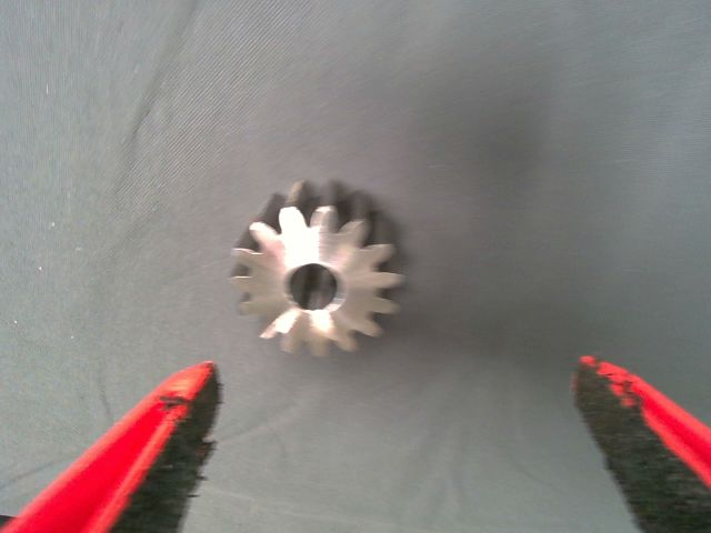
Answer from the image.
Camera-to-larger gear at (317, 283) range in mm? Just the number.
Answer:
145
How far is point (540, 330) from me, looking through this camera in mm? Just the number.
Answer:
170
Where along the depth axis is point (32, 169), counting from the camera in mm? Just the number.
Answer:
142
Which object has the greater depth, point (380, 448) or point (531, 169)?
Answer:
point (380, 448)
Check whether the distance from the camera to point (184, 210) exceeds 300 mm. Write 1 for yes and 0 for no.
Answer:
0
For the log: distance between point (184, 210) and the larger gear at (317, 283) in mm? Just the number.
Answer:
53
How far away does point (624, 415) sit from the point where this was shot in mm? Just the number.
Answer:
78
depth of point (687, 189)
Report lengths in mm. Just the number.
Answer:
147
